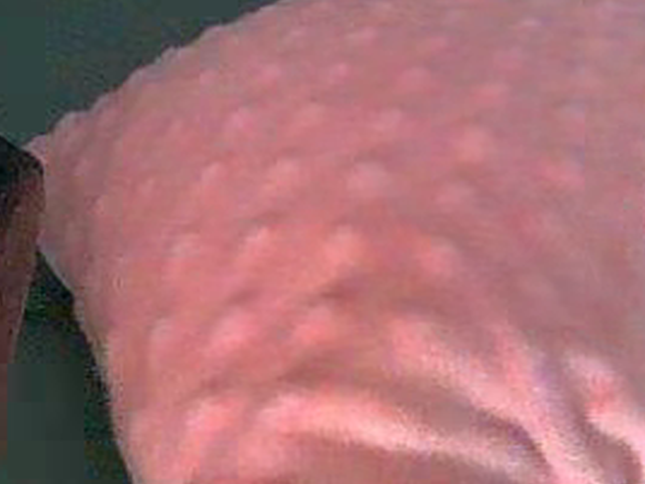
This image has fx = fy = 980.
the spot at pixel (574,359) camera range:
18.3 cm.
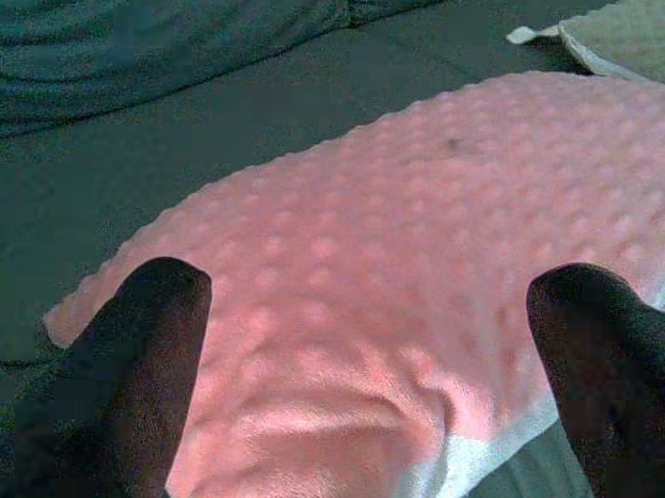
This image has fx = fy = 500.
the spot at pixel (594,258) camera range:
20.7 cm.
